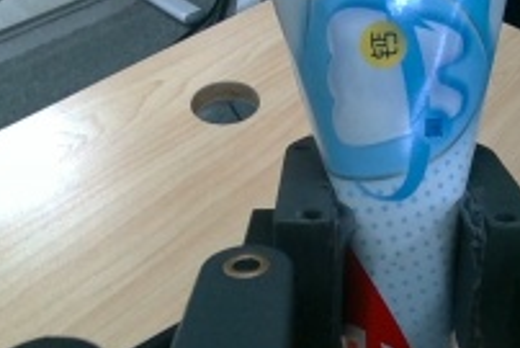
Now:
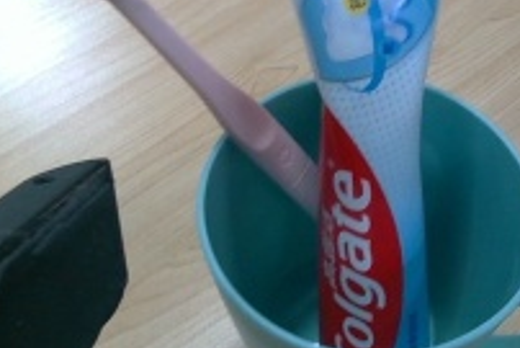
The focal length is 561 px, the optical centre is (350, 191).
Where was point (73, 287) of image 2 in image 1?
on the gripper
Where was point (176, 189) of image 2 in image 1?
out of view
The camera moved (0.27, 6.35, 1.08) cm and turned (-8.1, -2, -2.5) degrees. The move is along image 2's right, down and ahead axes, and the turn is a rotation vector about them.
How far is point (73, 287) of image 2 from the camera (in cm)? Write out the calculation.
Same point in image 1: it moves with the camera, so can't triangulate
Estimated depth ≈ 8.0 cm
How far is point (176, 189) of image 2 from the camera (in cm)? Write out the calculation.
Same point in image 1: out of view, so can't triangulate
Estimated depth ≈ 25.8 cm
